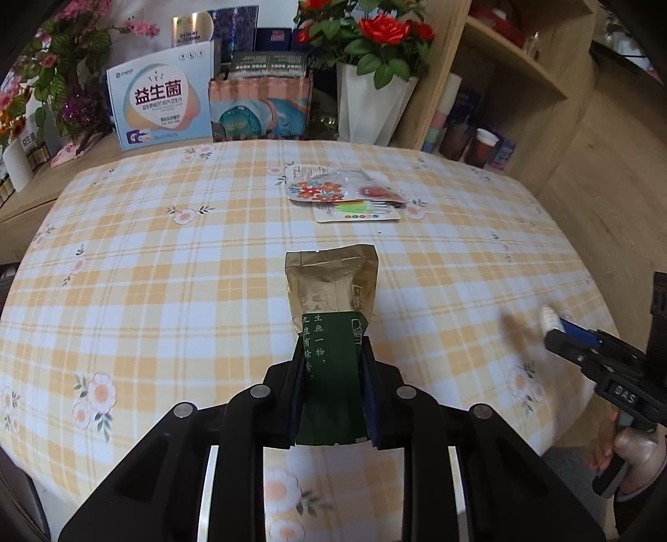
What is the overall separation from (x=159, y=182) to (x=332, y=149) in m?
0.309

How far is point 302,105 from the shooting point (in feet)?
1.318

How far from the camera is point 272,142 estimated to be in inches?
16.66

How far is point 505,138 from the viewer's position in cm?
57.7

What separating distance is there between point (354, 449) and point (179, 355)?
0.164m

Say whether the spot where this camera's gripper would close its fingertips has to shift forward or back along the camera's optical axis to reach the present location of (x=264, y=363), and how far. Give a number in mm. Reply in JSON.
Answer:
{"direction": "forward", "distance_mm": 67}

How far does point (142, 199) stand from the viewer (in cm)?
29.0

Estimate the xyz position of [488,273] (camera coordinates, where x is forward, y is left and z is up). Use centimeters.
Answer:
(30.9, -21.7, 0.5)

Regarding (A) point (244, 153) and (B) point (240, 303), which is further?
(A) point (244, 153)

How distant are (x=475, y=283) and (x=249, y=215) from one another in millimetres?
295

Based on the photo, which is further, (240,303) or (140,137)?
(140,137)

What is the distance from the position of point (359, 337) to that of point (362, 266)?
0.147ft

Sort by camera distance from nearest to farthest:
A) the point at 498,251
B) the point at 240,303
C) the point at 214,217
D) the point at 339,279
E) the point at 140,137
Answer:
1. the point at 339,279
2. the point at 240,303
3. the point at 214,217
4. the point at 498,251
5. the point at 140,137

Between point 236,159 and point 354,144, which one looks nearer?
point 236,159

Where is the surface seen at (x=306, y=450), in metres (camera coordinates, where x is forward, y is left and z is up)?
(0.161, 0.019, -0.130)

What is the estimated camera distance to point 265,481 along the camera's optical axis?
0.459ft

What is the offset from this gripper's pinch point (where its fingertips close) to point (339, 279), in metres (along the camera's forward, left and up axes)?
(0.002, -0.004, 0.034)

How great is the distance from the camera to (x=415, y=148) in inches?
19.78

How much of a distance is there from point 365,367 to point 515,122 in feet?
3.026

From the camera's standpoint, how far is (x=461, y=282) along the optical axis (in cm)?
28.9

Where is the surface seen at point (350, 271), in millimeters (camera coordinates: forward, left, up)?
(137, -10, 3)

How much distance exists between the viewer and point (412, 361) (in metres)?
0.218

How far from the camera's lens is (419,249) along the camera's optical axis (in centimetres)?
30.9

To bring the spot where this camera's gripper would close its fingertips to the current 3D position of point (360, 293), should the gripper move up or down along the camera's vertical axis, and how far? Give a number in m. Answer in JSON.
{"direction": "up", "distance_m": 0.027}

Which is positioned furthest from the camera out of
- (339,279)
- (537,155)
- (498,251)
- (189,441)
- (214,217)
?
(537,155)

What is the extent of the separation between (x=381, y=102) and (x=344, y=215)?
30.7 cm

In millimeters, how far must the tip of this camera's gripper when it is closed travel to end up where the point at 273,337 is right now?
97
